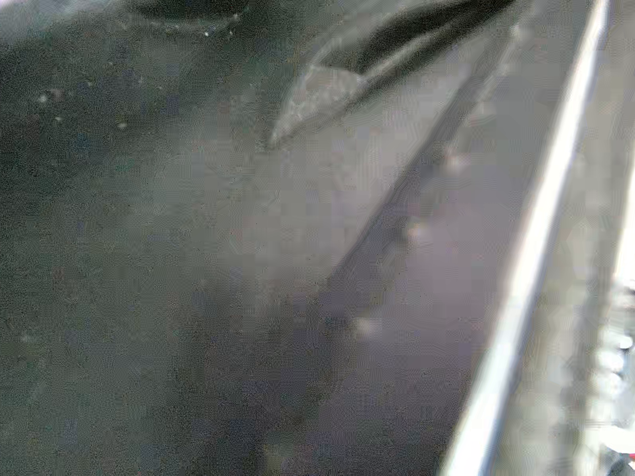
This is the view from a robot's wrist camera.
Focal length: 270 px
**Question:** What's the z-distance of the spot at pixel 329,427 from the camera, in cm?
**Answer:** 7.8

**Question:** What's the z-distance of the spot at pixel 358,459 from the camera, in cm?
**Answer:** 5.9

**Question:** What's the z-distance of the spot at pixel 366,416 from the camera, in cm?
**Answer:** 8.5

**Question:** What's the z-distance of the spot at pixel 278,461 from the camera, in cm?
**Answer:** 5.9

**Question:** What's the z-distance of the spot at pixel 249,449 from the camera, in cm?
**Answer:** 10.4

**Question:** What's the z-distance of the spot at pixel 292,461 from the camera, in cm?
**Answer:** 6.5

